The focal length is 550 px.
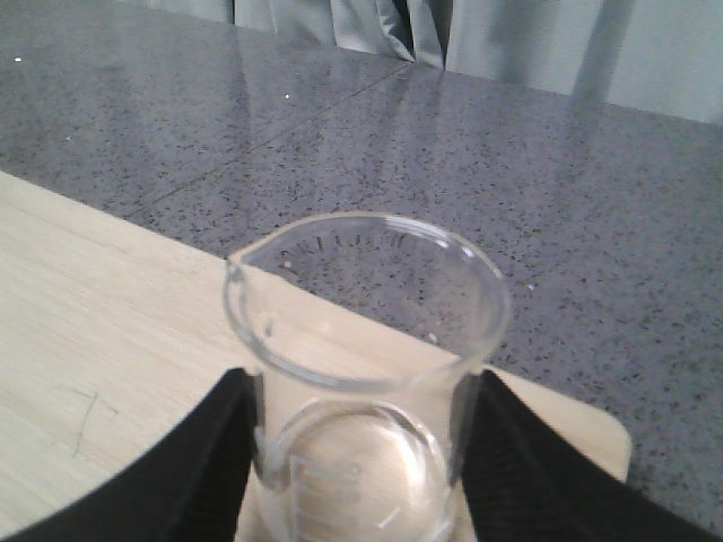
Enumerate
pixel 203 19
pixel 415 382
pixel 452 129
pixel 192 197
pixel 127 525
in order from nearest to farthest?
pixel 127 525
pixel 415 382
pixel 192 197
pixel 452 129
pixel 203 19

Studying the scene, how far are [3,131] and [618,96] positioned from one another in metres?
0.430

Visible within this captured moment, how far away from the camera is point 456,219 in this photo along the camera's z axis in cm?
27.3

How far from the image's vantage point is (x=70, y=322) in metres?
0.172

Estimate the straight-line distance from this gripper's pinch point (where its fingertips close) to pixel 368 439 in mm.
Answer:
21

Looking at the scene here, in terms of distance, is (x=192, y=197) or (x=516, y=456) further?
(x=192, y=197)

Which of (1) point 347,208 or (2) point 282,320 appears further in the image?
(1) point 347,208

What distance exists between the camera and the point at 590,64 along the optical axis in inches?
17.30

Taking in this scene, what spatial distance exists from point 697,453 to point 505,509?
111 millimetres

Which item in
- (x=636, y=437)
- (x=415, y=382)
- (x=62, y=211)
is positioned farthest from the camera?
(x=62, y=211)

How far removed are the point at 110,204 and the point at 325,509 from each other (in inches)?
7.77

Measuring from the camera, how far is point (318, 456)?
130mm

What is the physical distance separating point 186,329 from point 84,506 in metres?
0.105

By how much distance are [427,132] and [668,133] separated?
0.166 meters

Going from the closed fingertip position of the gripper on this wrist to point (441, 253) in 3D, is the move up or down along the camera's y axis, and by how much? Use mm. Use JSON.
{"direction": "up", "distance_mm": 33}

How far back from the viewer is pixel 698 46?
391 mm

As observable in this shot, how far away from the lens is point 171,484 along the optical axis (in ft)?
0.241

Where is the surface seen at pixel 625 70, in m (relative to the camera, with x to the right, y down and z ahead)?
(0.201, -0.146, 0.431)

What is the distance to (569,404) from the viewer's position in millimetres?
153

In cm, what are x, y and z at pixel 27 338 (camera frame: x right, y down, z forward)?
(-10.1, 2.4, 16.6)

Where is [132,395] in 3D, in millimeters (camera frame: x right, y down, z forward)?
(-63, 37, 150)

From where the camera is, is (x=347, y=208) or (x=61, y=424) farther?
(x=347, y=208)

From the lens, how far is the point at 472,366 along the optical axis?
0.522ft

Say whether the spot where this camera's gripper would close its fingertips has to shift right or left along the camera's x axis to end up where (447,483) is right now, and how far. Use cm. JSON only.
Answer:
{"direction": "right", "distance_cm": 1.8}

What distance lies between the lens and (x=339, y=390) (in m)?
0.100

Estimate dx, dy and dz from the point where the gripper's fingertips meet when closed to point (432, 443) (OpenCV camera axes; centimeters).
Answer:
(1.5, 1.2, 1.5)

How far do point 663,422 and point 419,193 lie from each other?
160 millimetres
